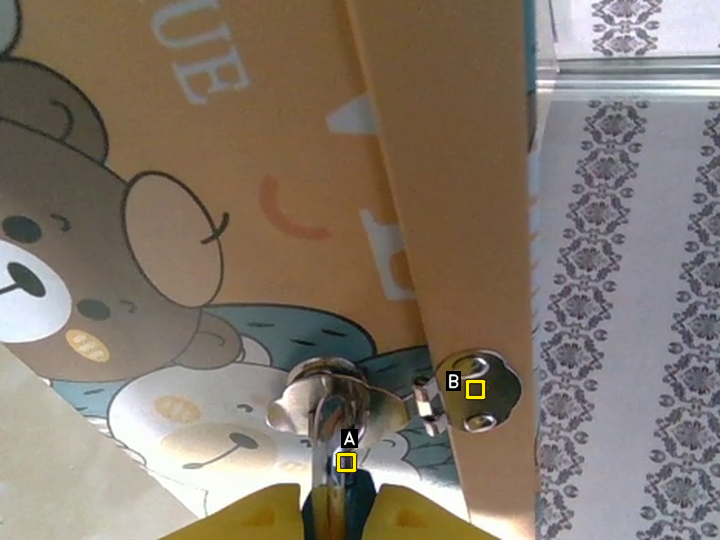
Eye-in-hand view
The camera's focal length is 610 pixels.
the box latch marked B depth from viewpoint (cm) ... 8.7
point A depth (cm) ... 8.1
